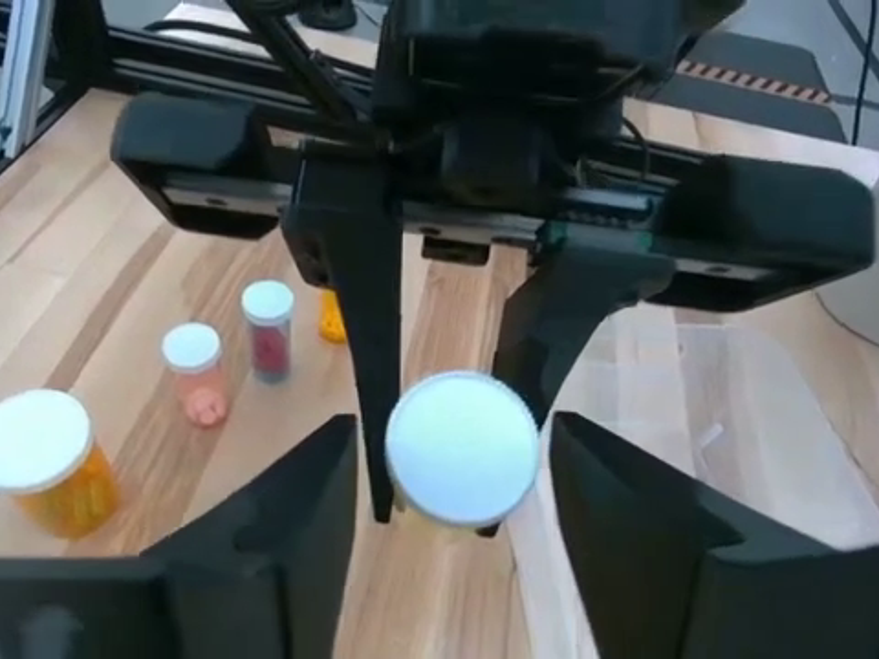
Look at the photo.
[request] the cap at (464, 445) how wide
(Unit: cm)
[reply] 2.6 centimetres.
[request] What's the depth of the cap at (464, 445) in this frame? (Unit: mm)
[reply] 102 millimetres.
